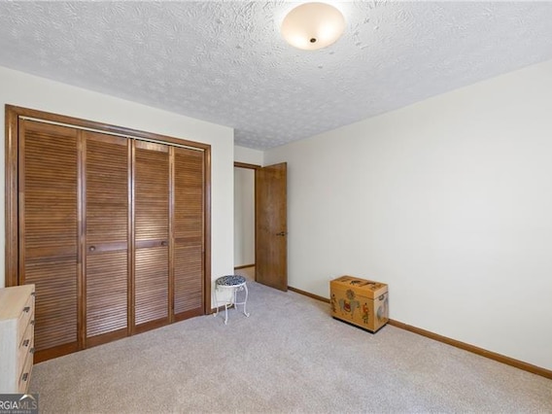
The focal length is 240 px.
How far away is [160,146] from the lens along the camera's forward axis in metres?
2.80

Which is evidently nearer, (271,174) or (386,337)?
(386,337)

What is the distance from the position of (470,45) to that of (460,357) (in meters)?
2.49

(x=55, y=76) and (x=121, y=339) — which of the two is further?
(x=121, y=339)

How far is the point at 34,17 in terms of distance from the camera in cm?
150

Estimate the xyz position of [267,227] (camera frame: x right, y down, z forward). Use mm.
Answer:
(-126, 366, 4291)

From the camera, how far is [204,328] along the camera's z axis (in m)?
2.73

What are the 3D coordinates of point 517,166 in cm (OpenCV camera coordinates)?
(199, -33, 190)

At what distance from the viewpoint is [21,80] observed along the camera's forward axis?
2109 mm

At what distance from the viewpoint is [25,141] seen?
2.13 meters

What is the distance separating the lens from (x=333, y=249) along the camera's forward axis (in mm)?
3399

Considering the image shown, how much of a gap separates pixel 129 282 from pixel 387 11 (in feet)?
10.1

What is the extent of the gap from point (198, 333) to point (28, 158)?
218cm

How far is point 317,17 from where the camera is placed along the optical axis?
126 cm

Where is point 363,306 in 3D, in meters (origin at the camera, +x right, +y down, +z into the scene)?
(0.96, 1.07, 2.58)

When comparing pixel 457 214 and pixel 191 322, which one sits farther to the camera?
pixel 191 322

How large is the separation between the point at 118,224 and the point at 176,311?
1165 mm

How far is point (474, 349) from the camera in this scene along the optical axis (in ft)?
6.92

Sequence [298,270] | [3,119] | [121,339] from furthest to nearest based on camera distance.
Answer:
1. [298,270]
2. [121,339]
3. [3,119]

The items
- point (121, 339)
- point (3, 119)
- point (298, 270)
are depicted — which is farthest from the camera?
point (298, 270)

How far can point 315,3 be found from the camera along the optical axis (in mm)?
1237

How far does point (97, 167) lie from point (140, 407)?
202 cm

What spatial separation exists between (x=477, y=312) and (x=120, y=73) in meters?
3.69
